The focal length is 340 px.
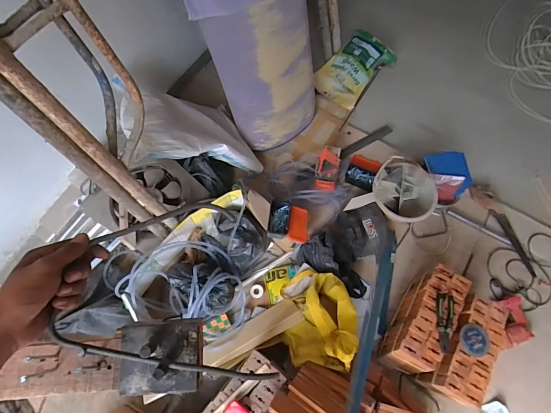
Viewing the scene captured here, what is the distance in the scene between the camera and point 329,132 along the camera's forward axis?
162.9 centimetres

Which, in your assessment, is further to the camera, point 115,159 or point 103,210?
point 103,210

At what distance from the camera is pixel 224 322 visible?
127.6cm

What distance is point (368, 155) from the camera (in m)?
1.61

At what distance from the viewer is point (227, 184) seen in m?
1.43

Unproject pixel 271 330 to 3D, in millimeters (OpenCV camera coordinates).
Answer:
(-14, 457, 1257)

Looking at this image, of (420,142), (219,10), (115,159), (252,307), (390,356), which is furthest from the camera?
(420,142)

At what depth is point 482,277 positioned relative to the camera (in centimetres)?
142.1

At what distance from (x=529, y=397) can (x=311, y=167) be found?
1181 mm

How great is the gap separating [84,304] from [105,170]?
1.658ft

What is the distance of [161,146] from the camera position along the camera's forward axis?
1.17 metres

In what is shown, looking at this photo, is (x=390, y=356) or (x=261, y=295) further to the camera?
(x=261, y=295)

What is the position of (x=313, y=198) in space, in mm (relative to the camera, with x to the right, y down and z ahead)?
(164, -33, 1476)

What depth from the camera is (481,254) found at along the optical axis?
1.44 m

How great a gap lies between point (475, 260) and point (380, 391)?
0.70 m

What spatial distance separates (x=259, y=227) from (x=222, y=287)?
0.27 meters

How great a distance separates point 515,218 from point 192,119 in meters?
1.43

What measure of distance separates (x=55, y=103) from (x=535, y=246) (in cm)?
178.0

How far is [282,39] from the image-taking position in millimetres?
1196

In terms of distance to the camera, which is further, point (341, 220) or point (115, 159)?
point (341, 220)

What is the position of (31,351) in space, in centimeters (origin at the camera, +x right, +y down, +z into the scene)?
(-29.7, 17.6, 41.5)

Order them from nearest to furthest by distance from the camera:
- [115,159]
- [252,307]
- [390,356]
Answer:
[115,159]
[390,356]
[252,307]

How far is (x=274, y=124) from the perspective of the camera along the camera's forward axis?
1.44 m
